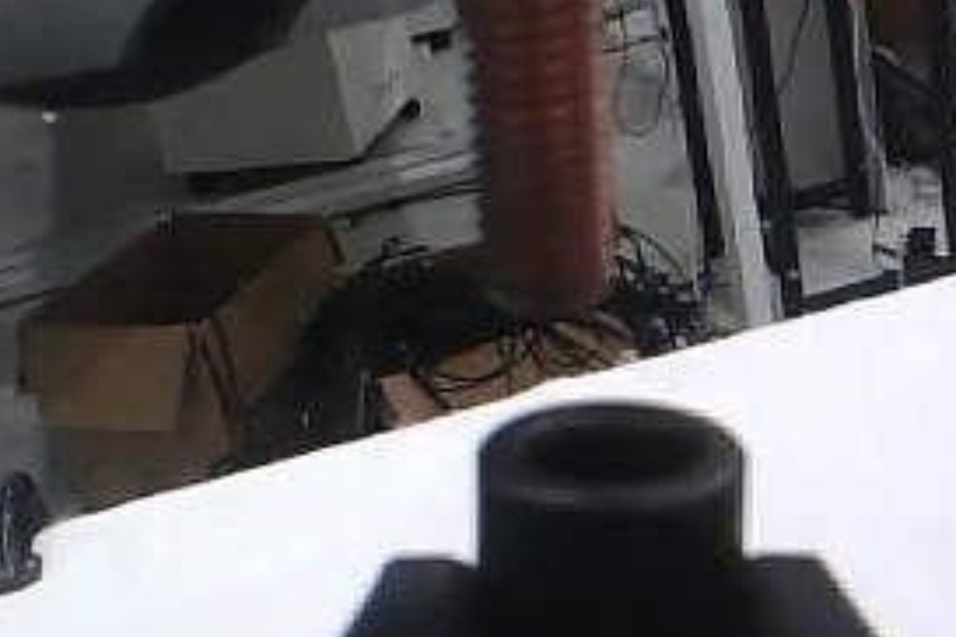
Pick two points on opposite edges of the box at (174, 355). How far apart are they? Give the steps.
Actual size ≈ 43.2 cm
Edge pixels: (50, 440), (334, 248)
Size in the image = √((334 - 50)² + (440 - 248)²) = 343 px
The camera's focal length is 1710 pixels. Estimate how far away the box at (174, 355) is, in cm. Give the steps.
Distance from the camera = focal length × actual size / size in the image = 1710 × 43.2 / 343 = 215.4 cm
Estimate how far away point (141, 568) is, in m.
0.680
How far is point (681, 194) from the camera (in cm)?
280.2
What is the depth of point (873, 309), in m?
0.772
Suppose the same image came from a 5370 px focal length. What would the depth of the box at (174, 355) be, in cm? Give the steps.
Distance from the camera = focal length × actual size / size in the image = 5370 × 43.2 / 343 = 676.3 cm
